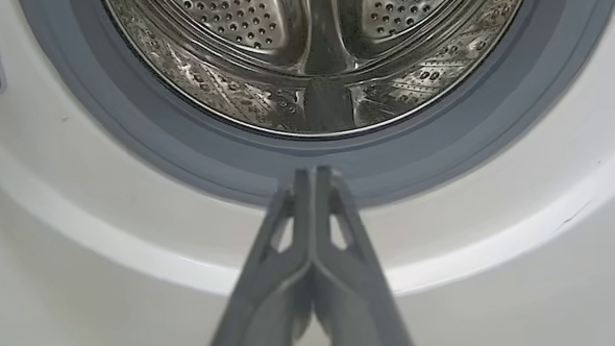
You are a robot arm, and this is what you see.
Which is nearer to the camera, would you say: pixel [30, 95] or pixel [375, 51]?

pixel [30, 95]

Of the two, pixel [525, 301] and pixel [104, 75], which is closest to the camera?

pixel [104, 75]

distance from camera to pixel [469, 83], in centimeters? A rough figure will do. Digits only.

38

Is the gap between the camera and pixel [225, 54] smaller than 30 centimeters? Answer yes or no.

no

